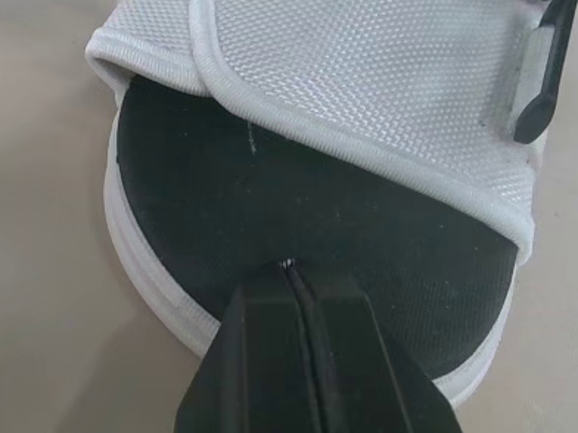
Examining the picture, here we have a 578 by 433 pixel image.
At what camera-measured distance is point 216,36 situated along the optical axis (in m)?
0.126

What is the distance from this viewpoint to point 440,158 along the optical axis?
12.4 centimetres

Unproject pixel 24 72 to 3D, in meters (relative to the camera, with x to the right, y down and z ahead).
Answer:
(-0.083, -0.045, 0.178)

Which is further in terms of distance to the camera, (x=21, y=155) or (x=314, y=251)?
(x=21, y=155)

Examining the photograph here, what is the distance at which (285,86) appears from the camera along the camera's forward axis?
0.402ft

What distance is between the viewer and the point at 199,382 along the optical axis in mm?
71

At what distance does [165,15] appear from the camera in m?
0.131

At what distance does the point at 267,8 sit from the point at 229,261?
0.059 m

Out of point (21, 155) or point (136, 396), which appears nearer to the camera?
point (136, 396)

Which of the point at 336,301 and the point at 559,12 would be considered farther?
the point at 559,12

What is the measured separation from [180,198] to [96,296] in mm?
26

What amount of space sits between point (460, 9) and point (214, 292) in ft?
0.294

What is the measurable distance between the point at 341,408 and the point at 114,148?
3.52 inches

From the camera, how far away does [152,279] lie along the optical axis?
10.9 centimetres

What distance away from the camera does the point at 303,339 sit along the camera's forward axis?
6.7 cm

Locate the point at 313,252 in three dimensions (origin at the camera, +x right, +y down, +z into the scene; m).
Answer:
(0.004, 0.007, 0.108)

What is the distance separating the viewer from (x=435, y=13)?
0.453 feet
